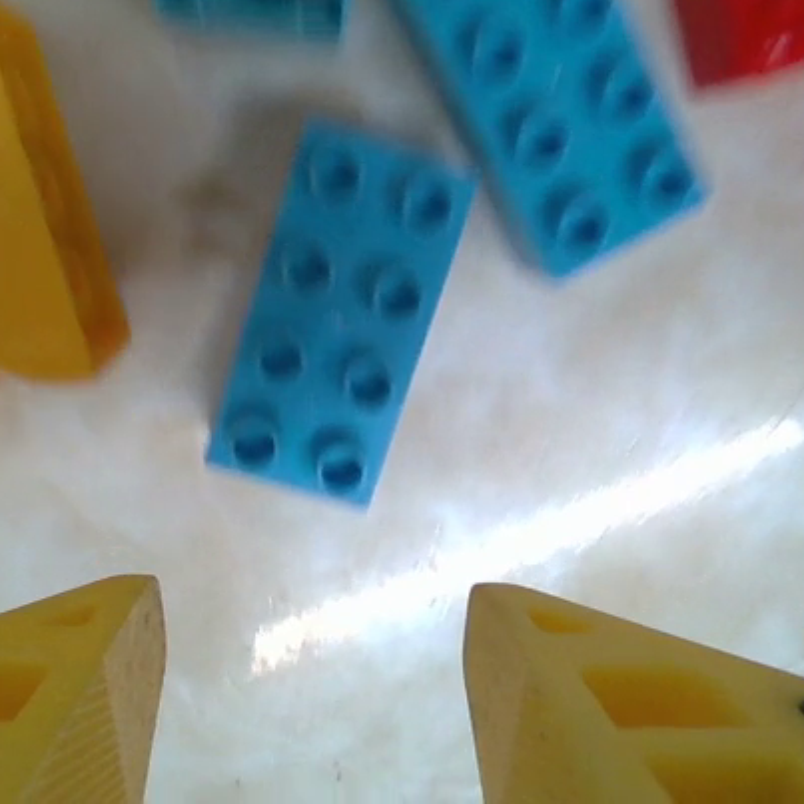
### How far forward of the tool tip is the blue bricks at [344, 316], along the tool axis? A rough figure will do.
It's 6 cm.

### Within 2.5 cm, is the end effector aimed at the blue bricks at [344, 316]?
yep

